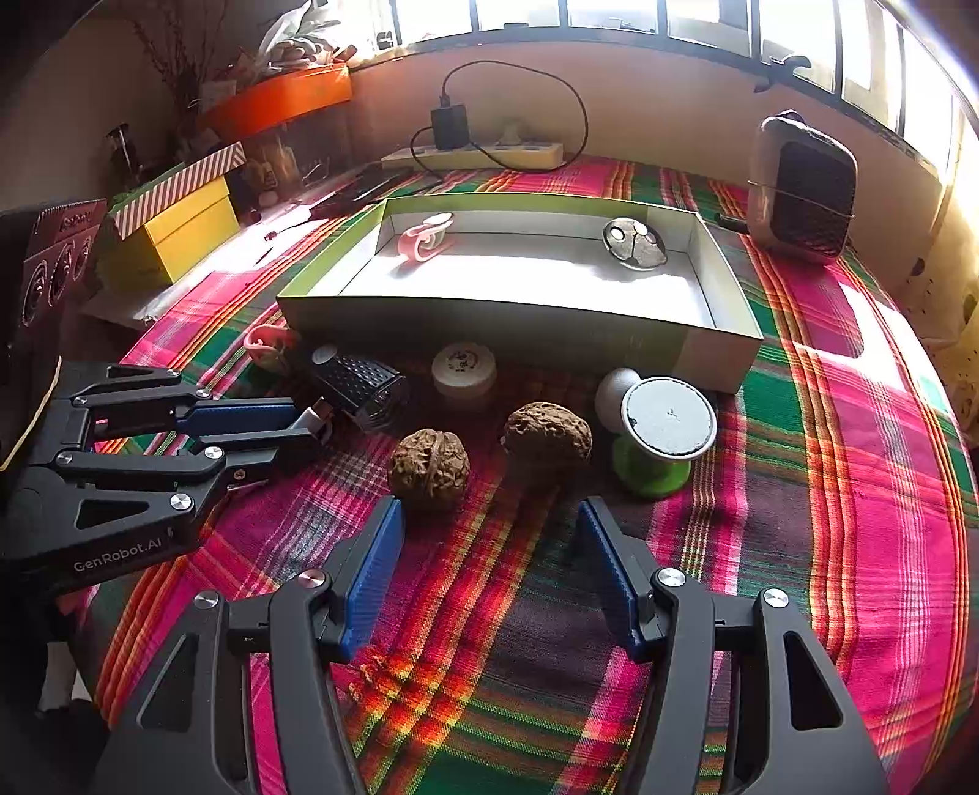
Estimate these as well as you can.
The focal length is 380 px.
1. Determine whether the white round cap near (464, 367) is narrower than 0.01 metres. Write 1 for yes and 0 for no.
0
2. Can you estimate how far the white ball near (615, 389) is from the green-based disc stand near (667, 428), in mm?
~28 millimetres
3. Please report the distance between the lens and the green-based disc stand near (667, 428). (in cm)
Approximately 11.1 centimetres.
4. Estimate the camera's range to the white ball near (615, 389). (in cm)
About 13.3 centimetres from the camera.
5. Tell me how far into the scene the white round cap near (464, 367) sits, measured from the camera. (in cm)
I'd say 15.4 centimetres.
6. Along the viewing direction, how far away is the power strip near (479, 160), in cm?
That's 41.8 centimetres.
